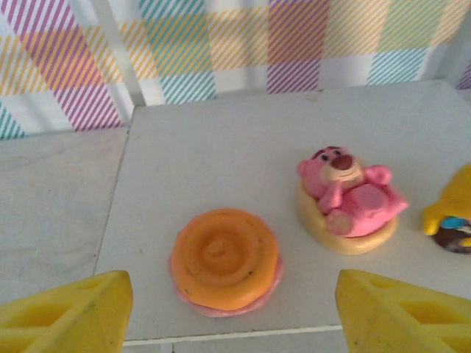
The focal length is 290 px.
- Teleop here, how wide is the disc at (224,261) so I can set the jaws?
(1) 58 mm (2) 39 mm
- (1) 58 mm
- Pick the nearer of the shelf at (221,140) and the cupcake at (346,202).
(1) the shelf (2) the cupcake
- (2) the cupcake
